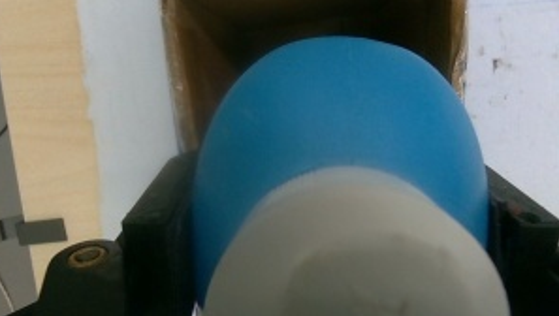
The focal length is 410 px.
> Could you figure out which of the spot at (x=266, y=42) and the blue bottle at (x=337, y=158) is farther away?
the spot at (x=266, y=42)
> How much distance lies between the blue bottle at (x=337, y=158) and the spot at (x=115, y=63), point to point? Roughly is fine. Spell it out.
twenty-nine centimetres
> From where the camera is, is the spot at (x=10, y=202) the more distant one compared to the spot at (x=328, y=149)?
yes
> depth from camera for the spot at (x=31, y=183)
Roughly is fine. Spell it out.
thirty-five centimetres
> How far is the spot at (x=111, y=185) to the spot at (x=31, y=183)? Roughly is fine. Spell it out.
eight centimetres
> Camera distance of the spot at (x=34, y=126)? Roughly is fine. Spell it out.
thirty-four centimetres
